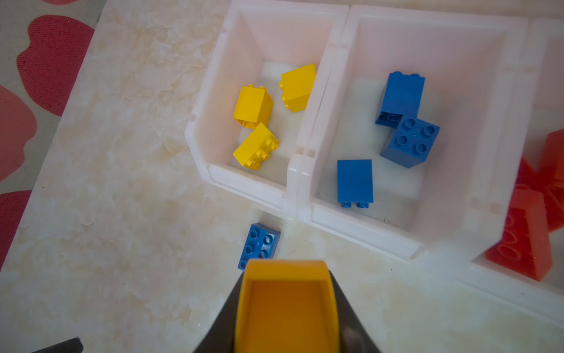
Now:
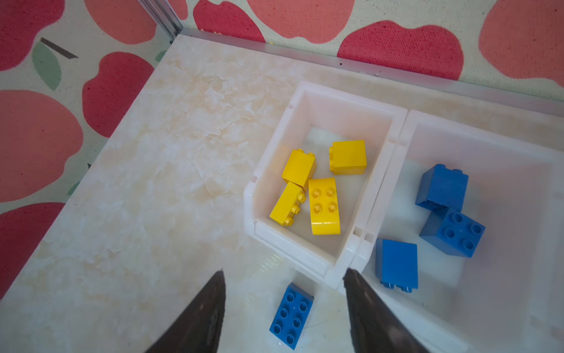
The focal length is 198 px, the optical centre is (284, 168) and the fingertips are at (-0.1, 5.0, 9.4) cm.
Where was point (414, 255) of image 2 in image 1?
[368, 170]
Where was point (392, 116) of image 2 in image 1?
[333, 19]
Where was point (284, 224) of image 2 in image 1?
[245, 166]
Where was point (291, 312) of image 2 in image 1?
[256, 247]
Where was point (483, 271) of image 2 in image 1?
[441, 177]
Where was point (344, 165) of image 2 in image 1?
[296, 96]
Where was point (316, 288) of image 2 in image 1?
[281, 223]
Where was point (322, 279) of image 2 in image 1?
[281, 210]
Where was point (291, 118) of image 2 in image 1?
[227, 45]
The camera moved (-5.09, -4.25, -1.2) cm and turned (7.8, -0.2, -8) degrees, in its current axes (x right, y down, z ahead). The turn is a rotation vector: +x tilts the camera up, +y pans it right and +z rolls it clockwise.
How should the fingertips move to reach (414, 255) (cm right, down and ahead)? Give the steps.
In image 1: (368, 170)
Lens distortion: small
Without the rotation = (368, 170) rotated by (-7.8, 0.2, 8) degrees = (367, 209)
Parallax in x = 367 − 414 = -47 px
Pixels from centre = 367 − 284 = 83 px
Depth = (focal length × move right − pixels from centre × move ahead) ÷ parallax = (198 × (-5.09) − 83 × (-1.2)) ÷ (-47) = (-1007.82 − (-99.6)) ÷ (-47) = -908.22 ÷ (-47) = 19.3 cm
Right of the camera ≈ 12.6 cm
Down from the camera ≈ 8.0 cm
Offset = (right, down, depth) − fingertips = (12.6, 8.0, 19.3) − (-0.1, 5.0, 9.4) = (12.7, 3.0, 9.9) cm
Would the fingertips close on that exact spot? no
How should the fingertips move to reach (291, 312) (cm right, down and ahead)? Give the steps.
In image 1: (256, 247)
Lens distortion: small
Without the rotation = (256, 247) rotated by (-7.8, 0.2, 8) degrees = (241, 275)
Parallax in x = 241 − 291 = -50 px
Pixels from centre = 241 − 284 = -43 px
Depth = (focal length × move right − pixels from centre × move ahead) ÷ parallax = (198 × (-5.09) − (-43) × (-1.2)) ÷ (-50) = (-1007.82 − 51.6) ÷ (-50) = -1059.42 ÷ (-50) = 21.2 cm
Right of the camera ≈ 0.7 cm
Down from the camera ≈ 14.5 cm
Offset = (right, down, depth) − fingertips = (0.7, 14.5, 21.2) − (-0.1, 5.0, 9.4) = (0.8, 9.5, 11.8) cm
Would the fingertips close on that exact spot? no
